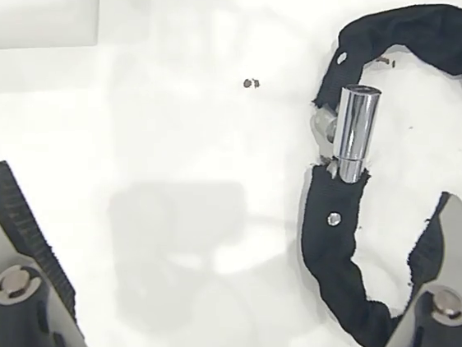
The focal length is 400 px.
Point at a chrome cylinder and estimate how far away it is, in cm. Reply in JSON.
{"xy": [355, 114], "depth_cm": 19.0}
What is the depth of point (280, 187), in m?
0.227
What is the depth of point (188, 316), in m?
0.222
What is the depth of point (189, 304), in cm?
22.2
